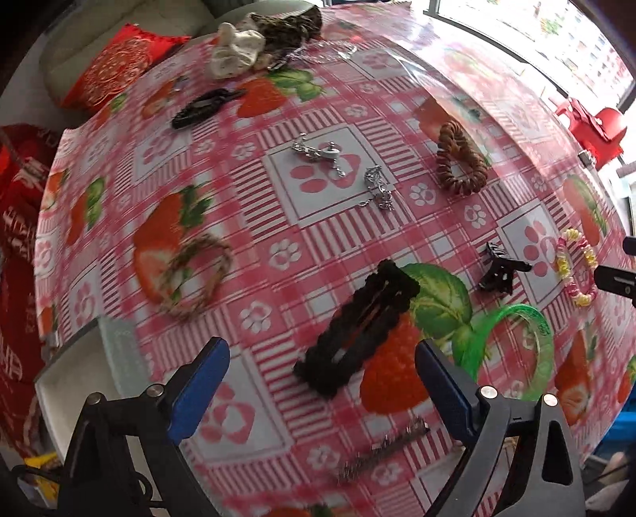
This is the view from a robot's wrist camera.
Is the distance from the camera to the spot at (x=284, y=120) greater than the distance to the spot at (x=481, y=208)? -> yes
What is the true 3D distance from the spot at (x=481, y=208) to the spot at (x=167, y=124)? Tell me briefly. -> Roughly 309 millimetres.
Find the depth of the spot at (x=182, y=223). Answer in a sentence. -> The spot at (x=182, y=223) sits about 158 millimetres away.
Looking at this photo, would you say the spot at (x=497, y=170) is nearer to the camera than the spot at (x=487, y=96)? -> yes
